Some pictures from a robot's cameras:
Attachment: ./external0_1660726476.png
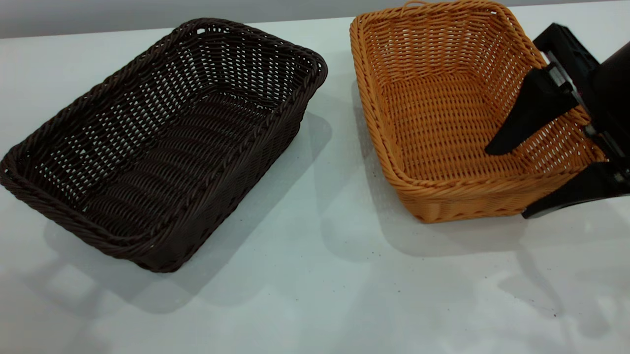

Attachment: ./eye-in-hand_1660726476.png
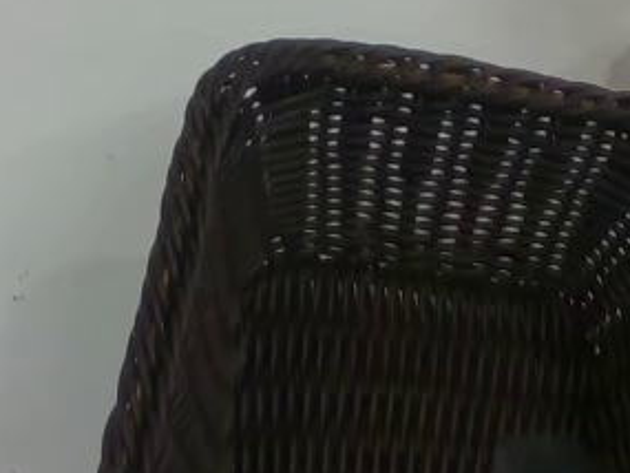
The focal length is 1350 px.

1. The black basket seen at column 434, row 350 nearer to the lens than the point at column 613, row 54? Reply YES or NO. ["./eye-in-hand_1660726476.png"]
YES
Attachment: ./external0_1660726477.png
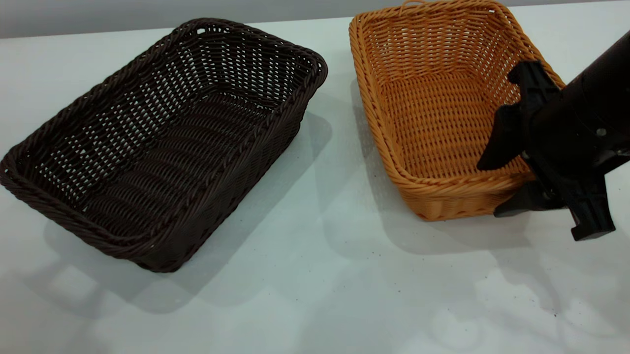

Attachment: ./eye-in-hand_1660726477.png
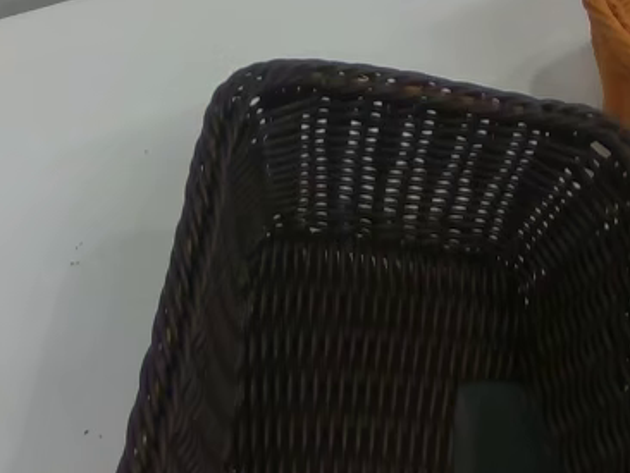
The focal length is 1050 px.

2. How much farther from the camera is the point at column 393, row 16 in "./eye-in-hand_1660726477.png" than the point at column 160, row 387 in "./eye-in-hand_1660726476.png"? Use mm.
250 millimeters
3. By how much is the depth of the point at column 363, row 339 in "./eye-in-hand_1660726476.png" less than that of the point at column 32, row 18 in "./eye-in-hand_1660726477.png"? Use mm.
112 millimeters
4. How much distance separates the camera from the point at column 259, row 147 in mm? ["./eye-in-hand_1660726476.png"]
496 millimeters
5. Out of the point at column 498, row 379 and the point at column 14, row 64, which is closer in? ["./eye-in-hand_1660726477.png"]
The point at column 498, row 379
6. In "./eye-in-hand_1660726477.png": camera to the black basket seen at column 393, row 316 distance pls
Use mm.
517 millimeters
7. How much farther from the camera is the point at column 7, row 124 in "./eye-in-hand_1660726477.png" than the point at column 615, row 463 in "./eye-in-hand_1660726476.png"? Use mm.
96 millimeters
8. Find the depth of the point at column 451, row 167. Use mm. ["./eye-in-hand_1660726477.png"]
511 millimeters
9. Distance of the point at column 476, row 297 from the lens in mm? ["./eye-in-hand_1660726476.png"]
539 millimeters
